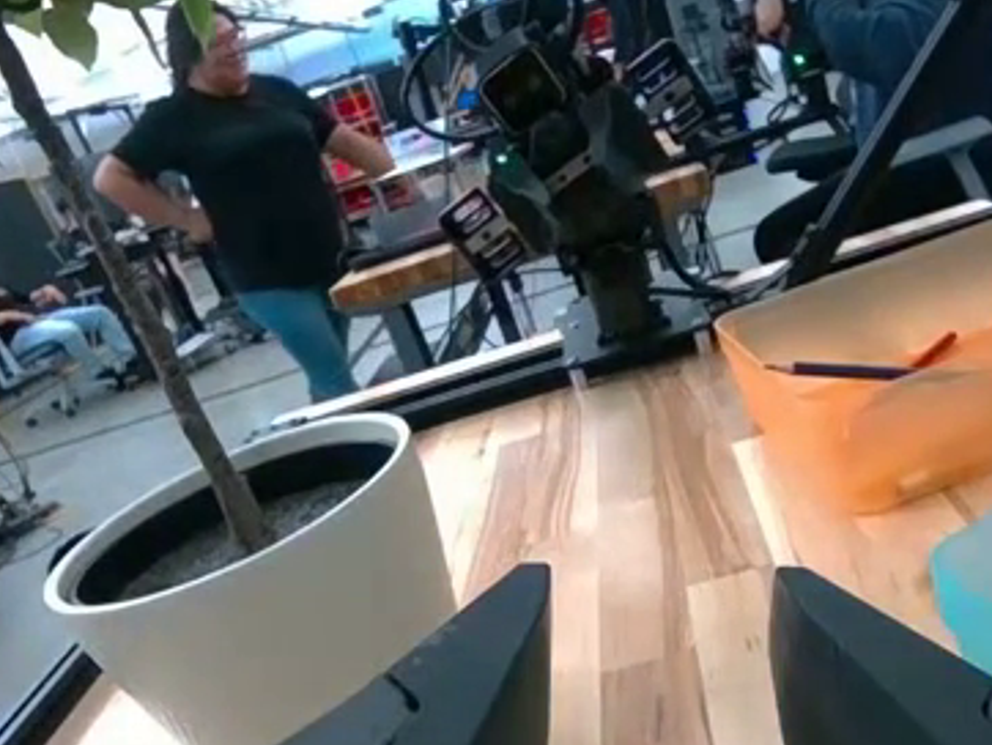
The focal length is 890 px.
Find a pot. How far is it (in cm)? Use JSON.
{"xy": [250, 645], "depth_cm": 27.3}
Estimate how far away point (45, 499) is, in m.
4.136
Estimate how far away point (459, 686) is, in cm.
7.2
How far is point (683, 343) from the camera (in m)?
0.730
